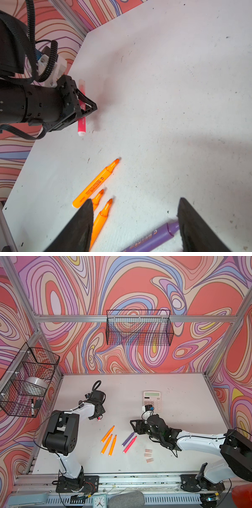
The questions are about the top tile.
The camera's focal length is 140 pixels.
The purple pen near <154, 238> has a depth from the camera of 7 in.
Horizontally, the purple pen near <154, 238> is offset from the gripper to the right.
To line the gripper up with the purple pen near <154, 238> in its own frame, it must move 4 in down.
